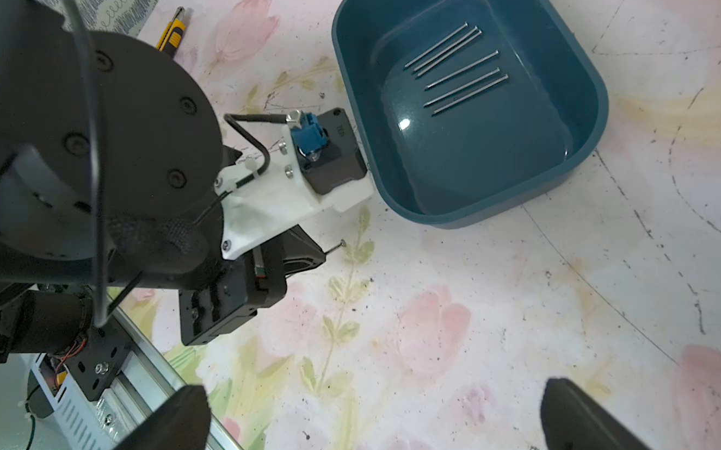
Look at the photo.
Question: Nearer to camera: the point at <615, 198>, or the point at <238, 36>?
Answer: point at <615, 198>

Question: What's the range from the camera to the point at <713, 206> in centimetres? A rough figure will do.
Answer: 24

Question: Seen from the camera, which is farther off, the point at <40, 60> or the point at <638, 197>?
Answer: point at <638, 197>

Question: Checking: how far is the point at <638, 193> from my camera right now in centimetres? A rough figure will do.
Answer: 26

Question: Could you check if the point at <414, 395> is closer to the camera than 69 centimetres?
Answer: yes

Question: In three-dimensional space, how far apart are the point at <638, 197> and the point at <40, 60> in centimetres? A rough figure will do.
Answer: 33

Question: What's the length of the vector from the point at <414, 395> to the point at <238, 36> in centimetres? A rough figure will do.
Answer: 48

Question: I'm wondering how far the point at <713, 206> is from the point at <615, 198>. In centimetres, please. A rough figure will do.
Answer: 6

